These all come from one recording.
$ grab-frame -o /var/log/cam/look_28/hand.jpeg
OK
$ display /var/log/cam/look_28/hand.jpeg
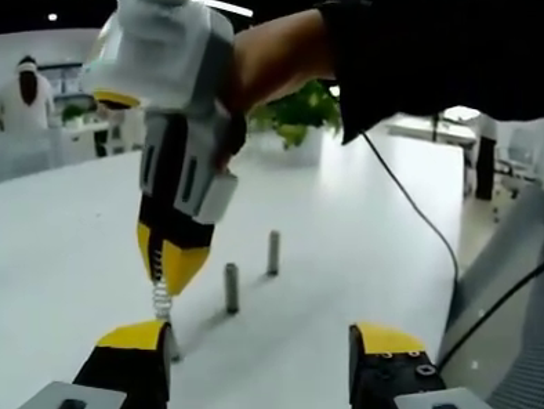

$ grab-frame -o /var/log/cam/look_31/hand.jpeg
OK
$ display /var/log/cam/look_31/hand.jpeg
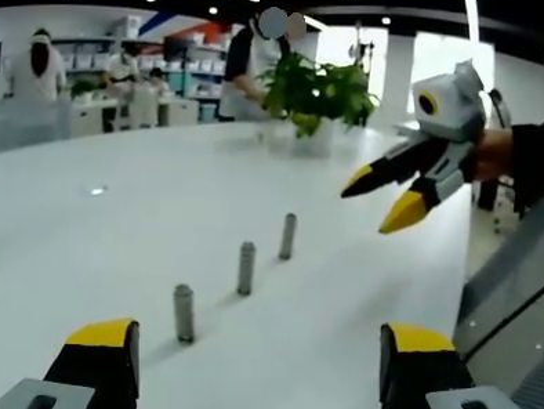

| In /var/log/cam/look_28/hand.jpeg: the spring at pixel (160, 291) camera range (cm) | 20.2 |
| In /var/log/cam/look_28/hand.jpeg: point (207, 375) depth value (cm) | 21.7 |
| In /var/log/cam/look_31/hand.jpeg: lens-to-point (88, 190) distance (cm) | 49.6 |
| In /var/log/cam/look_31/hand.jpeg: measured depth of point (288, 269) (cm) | 34.0 |
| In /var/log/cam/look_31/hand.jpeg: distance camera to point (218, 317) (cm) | 25.6 |
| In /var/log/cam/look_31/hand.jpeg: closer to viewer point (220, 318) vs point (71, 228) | point (220, 318) |
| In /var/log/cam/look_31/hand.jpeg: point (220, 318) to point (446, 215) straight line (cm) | 51.5 |
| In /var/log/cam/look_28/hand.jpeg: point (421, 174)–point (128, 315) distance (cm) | 91.8 |
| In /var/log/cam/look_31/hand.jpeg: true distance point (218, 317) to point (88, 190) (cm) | 41.3 |
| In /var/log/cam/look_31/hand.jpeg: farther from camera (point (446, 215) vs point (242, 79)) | point (242, 79) |
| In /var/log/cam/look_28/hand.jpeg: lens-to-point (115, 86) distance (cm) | 11.8 |
